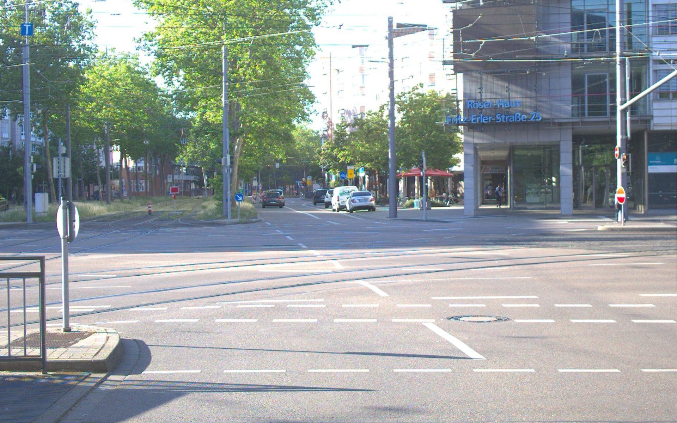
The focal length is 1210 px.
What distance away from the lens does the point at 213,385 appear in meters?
9.56

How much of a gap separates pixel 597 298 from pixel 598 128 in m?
46.8

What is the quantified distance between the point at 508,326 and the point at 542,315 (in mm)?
1335

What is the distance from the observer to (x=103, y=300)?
17.6m

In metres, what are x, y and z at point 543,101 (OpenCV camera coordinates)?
(10.87, -5.48, 63.25)

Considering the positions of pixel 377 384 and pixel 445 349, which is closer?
pixel 377 384

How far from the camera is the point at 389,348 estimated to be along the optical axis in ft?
38.8

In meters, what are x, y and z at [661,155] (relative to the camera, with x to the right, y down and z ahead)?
(16.79, -2.68, 62.43)

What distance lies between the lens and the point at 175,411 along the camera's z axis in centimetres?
837

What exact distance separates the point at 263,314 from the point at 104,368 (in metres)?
5.03

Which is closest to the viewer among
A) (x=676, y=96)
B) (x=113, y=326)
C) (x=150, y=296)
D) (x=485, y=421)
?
(x=485, y=421)

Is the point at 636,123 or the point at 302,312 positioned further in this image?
the point at 636,123

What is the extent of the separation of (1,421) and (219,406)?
1.52 metres

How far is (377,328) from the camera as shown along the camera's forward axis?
44.7 ft

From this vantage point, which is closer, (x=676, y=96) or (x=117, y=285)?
(x=117, y=285)

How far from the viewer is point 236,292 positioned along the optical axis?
1879 cm

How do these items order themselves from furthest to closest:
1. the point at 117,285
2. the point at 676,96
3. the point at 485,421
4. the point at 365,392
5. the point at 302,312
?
the point at 676,96, the point at 117,285, the point at 302,312, the point at 365,392, the point at 485,421

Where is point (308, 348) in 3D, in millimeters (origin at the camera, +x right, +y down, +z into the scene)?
(-269, 1366, 11723)

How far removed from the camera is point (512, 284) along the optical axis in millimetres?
19144

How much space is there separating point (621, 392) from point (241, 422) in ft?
9.95

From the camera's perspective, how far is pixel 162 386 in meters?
9.47

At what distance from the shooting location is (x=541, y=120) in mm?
62330

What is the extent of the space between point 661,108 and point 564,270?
40509mm
